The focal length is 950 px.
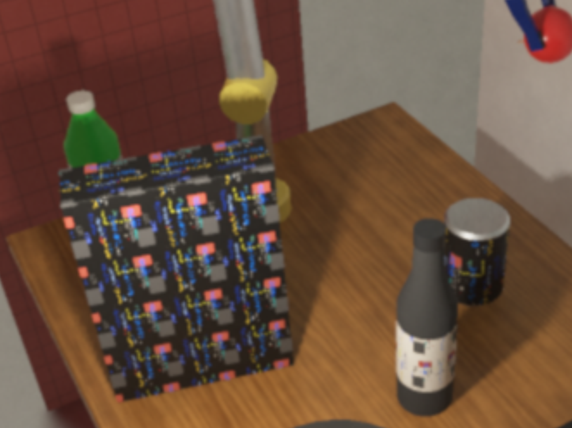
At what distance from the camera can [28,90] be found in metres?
1.54

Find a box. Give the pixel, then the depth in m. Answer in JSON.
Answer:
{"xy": [182, 264], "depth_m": 0.932}

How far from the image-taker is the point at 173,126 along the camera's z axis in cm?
170.5

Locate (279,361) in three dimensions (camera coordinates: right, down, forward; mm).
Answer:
(-7, 163, 1043)

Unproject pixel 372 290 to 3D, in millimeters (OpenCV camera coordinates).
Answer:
(104, 93, 1138)

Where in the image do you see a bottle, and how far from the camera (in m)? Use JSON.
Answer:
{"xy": [427, 327], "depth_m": 0.899}

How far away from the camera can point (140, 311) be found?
95.8 cm

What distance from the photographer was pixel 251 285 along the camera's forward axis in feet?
3.17

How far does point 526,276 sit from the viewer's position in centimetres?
113.6

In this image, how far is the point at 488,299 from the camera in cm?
109.4

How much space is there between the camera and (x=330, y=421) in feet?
3.18

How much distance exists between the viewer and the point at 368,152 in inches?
53.72

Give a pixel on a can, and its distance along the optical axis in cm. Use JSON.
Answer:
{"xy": [476, 249], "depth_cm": 104.4}

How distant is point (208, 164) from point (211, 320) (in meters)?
0.18
